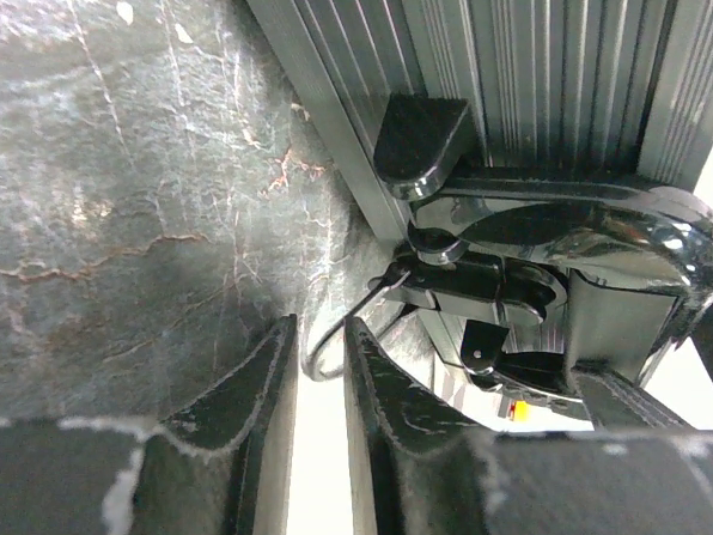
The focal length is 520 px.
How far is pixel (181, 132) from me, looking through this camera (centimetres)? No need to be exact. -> ~10 centimetres.
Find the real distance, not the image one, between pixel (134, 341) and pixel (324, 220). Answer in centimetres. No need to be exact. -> ~8 centimetres.
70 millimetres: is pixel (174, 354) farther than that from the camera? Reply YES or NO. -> YES.
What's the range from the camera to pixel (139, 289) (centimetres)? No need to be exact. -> ~10 centimetres.
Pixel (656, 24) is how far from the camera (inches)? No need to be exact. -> ~3 inches.
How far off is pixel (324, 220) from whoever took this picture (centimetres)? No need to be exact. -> ~16 centimetres.
